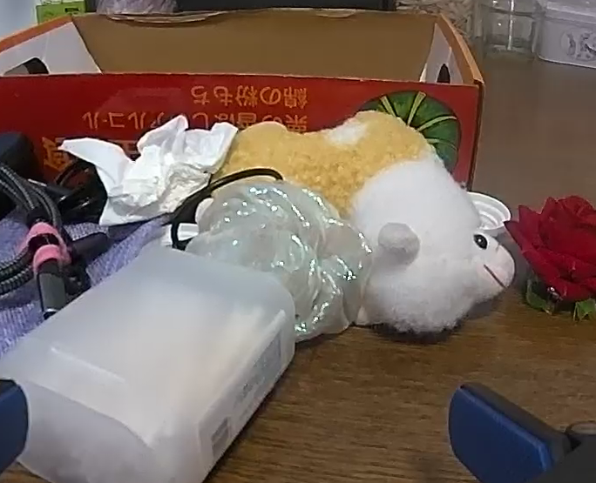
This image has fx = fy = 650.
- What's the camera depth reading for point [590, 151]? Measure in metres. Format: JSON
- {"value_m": 0.434}
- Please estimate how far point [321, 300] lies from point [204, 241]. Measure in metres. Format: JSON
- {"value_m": 0.045}
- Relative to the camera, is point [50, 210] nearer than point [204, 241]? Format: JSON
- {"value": false}
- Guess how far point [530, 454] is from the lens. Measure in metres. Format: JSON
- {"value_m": 0.098}
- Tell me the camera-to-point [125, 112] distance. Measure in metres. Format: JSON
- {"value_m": 0.334}
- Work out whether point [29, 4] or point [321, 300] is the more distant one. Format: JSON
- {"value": "point [29, 4]"}
